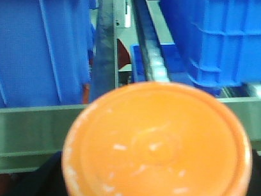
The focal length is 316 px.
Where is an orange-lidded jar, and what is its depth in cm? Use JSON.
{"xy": [155, 159], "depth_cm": 8.2}
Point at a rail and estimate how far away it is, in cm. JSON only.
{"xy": [12, 134], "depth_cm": 38.9}
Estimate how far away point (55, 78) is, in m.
0.376
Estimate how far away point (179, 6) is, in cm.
53.1
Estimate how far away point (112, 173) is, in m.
0.080
